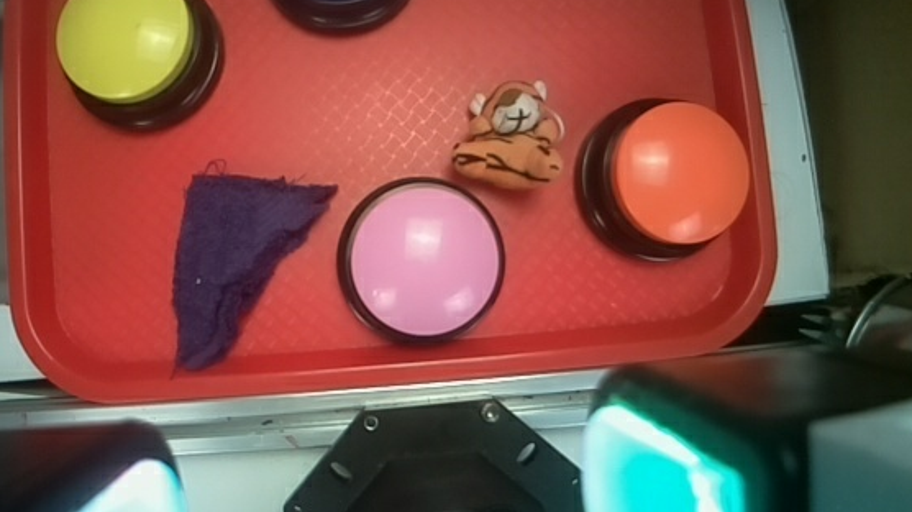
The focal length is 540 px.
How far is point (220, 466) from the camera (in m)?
0.288
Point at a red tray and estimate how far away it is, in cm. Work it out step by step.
Pixel: (615, 5)
Edge pixels: (7, 137), (756, 96)
Apparent span = √((756 - 7)² + (137 - 96)²) = 750 px
Actual span ≈ 41.0 cm
Depth = focal length · actual span / apparent span = 540 · 41.0 / 750 = 29.5 cm
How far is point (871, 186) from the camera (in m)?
0.286
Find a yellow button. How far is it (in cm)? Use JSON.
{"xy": [127, 28], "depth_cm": 26.2}
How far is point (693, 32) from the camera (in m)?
0.300
